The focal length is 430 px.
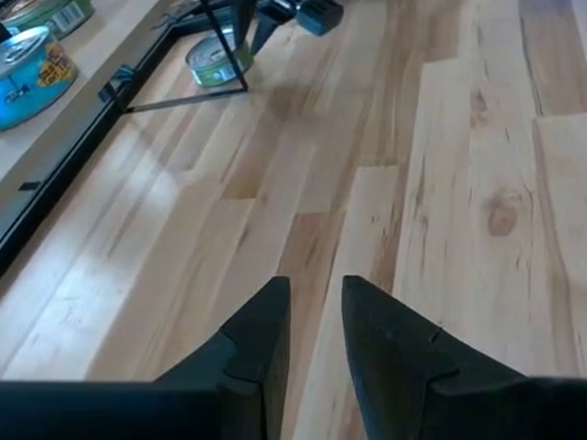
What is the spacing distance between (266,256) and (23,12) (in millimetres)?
328

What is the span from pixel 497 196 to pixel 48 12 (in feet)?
1.383

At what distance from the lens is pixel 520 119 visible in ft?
1.109

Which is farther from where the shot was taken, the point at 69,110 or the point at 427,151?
the point at 427,151

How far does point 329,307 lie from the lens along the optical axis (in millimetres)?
288

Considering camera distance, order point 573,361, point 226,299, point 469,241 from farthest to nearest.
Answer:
point 226,299
point 469,241
point 573,361

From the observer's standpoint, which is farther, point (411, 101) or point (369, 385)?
point (411, 101)

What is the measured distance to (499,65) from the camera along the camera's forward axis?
390 mm

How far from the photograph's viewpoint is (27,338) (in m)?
0.369

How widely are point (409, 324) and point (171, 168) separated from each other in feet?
1.390

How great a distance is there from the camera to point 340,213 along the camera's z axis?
0.339 metres

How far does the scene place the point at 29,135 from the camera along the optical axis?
0.278m

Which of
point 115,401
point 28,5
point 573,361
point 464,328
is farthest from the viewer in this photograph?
point 28,5

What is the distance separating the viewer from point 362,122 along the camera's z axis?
0.403 metres

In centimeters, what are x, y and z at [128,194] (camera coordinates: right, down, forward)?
(-17.9, -2.7, 46.1)

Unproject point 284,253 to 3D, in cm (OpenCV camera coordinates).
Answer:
(-0.7, 2.6, 33.3)

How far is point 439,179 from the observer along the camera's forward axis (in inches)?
12.90

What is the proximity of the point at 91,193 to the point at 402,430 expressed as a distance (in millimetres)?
494

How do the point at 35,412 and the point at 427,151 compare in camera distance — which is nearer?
the point at 35,412

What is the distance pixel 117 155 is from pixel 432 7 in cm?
41.5

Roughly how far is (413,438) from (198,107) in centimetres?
51.8

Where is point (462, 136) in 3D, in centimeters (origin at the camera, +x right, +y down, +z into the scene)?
(13.5, -6.7, 34.8)

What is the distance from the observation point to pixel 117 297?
0.364 metres
